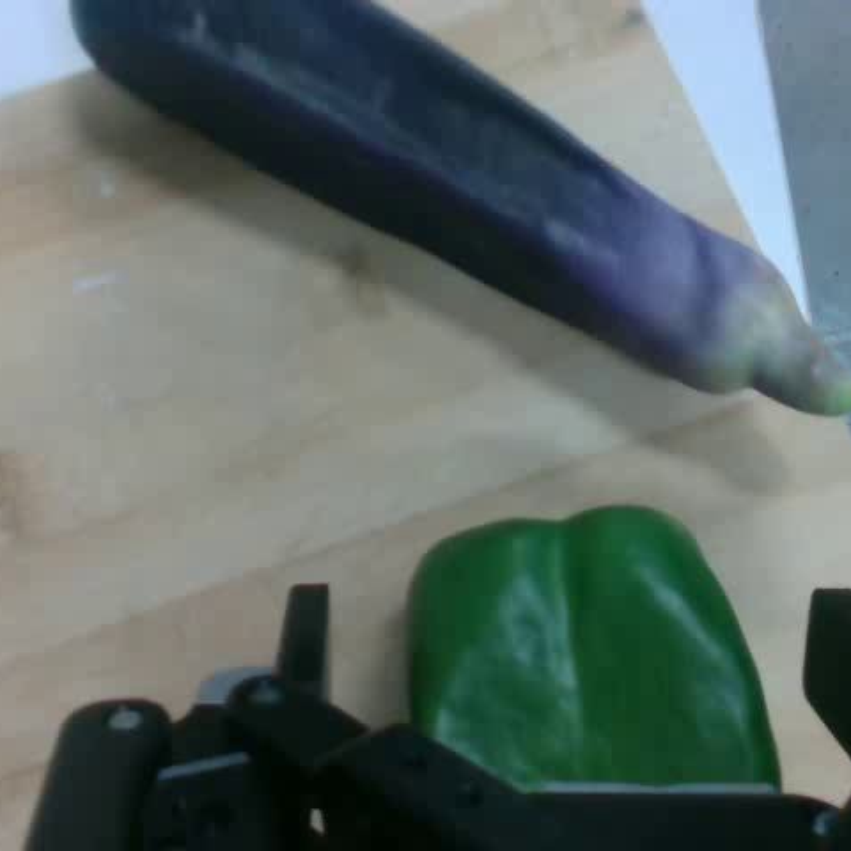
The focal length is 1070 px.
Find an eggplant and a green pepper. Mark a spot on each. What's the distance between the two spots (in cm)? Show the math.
Eggplant: at (438, 178), depth: about 23.0 cm
Green pepper: at (584, 648), depth: about 18.1 cm
Offset across the image: about 9.3 cm
Depth offset = 23.0 - 18.1 = 4.9 cm
Straight-line distance = sqrt(offset across the image^2 + depth offset^2) = sqrt(9.3^2 + 4.9^2) = 10.5 cm
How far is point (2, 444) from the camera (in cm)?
25.2
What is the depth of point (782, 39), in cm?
90.3
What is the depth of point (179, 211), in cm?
26.5
